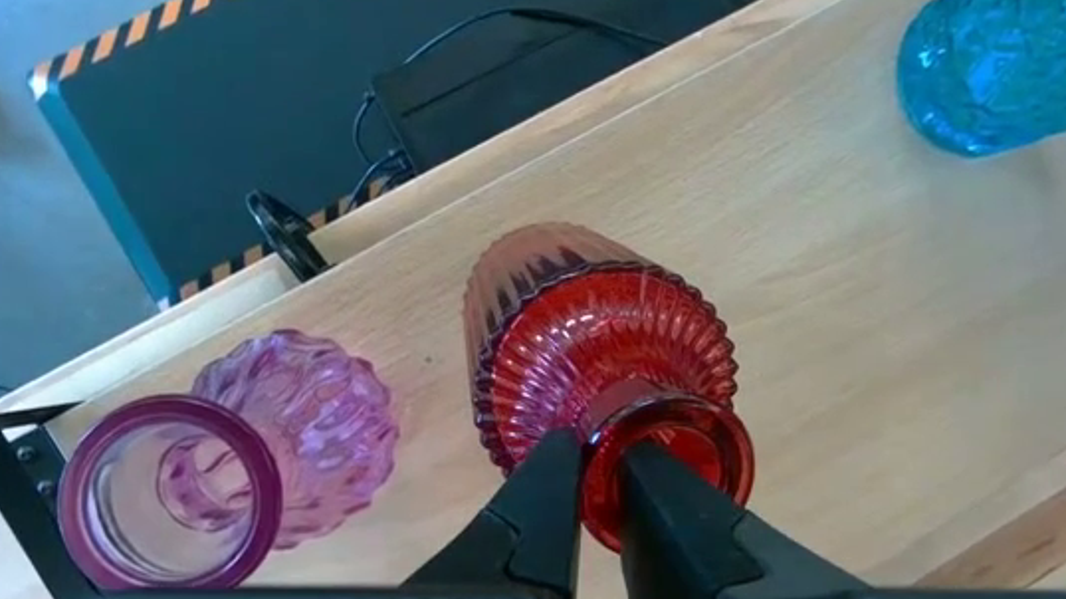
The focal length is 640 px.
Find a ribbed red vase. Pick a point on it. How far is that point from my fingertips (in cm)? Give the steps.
Where the fingertips would meet: at (604, 461), depth ≈ 11.0 cm
Ribbed red vase: at (601, 350), depth ≈ 11.8 cm
Forward = object depth − fingertip depth = 11.8 − 11.0 = 0.8 cm
Right of the fingertips ≈ 0.0 cm
Down from the fingertips ≈ -1.9 cm
Straight-line distance = √(forward² + right² + down²) = √(0.8² + 0.0² + (-1.9)²) = 2.1 cm
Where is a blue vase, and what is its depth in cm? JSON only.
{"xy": [1027, 58], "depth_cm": 19.0}
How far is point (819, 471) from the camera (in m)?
0.241
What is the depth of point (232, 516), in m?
0.130
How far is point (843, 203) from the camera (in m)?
0.240
